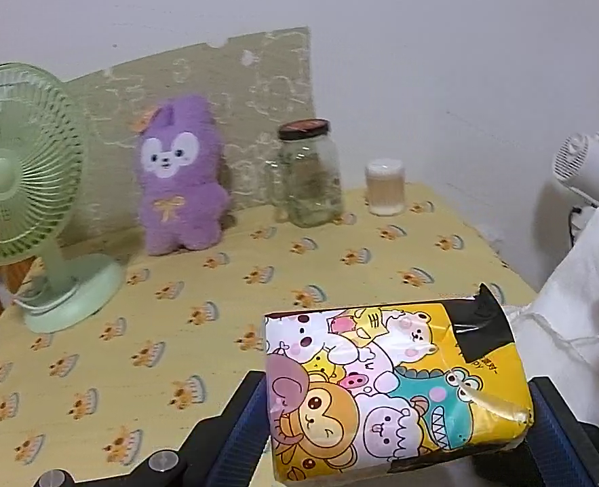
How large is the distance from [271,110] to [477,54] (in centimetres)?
36.0

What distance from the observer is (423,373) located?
0.339ft

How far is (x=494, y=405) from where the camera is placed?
0.09m

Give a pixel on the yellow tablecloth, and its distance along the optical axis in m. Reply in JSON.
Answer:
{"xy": [154, 310], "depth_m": 0.473}

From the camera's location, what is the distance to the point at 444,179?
716 mm

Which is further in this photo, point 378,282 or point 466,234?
point 466,234

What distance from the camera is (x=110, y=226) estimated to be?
0.68m

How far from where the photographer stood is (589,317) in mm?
114

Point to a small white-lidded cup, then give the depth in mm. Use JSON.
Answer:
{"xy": [386, 188], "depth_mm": 579}

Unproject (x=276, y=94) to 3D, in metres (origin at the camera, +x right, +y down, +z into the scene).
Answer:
(-0.044, -0.232, 0.627)

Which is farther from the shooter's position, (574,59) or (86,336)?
(574,59)

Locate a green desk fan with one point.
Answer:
(8, 188)

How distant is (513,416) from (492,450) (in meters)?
0.01

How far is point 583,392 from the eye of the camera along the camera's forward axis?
0.11 metres

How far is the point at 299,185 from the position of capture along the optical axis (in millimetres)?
574

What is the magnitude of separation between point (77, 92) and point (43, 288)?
11.89 inches

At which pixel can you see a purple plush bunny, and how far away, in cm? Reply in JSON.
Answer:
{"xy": [181, 178], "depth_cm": 56.1}

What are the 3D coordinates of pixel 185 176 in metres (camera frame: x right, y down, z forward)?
(-0.161, -0.091, 0.562)

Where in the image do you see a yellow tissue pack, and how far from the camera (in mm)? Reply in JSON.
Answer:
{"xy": [395, 395], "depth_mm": 100}

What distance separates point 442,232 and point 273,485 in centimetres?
38.4

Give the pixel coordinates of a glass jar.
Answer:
(310, 174)

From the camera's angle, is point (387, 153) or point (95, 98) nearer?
point (95, 98)

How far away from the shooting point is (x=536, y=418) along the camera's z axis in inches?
3.48
